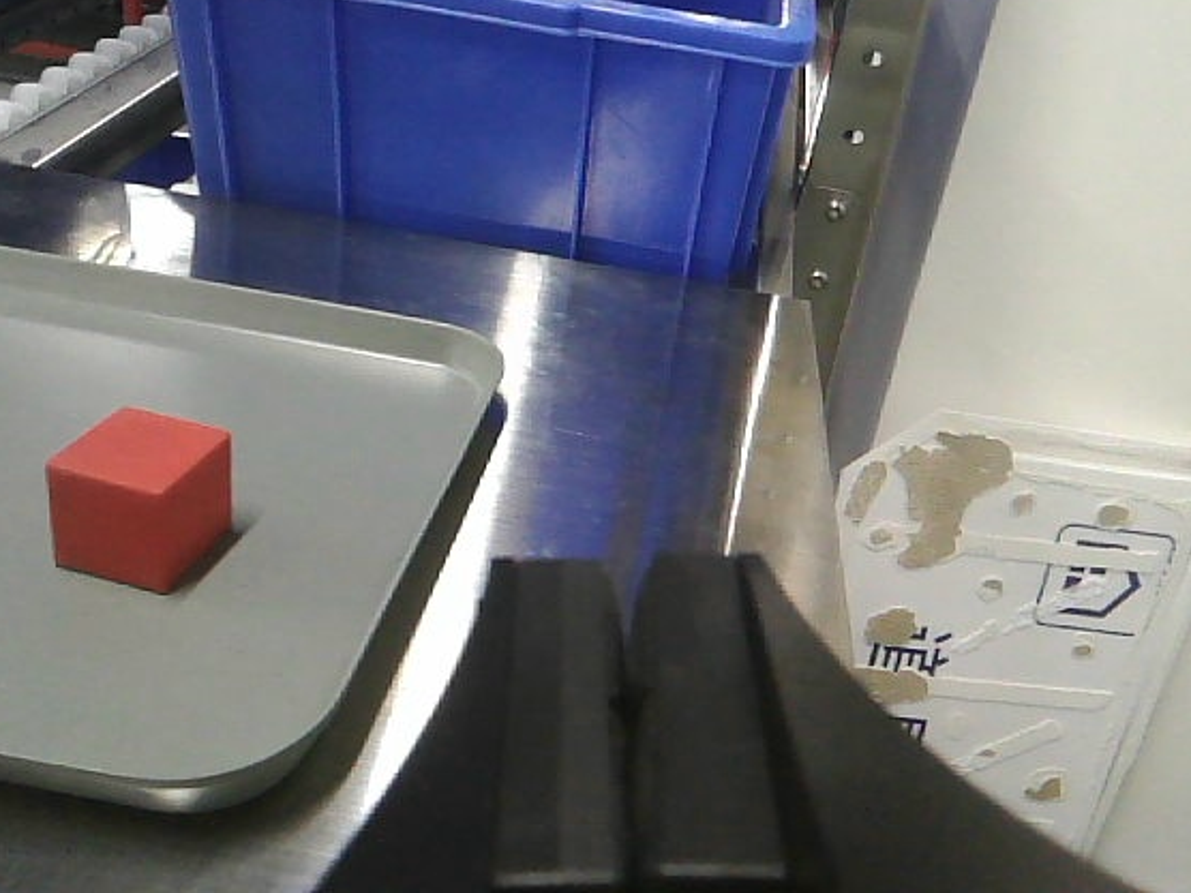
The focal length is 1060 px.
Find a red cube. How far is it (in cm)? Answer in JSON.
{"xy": [142, 485], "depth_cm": 28.3}
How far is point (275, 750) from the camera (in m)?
0.240
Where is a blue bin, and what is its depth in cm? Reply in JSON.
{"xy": [519, 56], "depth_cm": 53.0}
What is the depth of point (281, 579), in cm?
31.3
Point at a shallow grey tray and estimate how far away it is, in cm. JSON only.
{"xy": [95, 688], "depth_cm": 27.1}
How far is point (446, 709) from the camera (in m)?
0.090
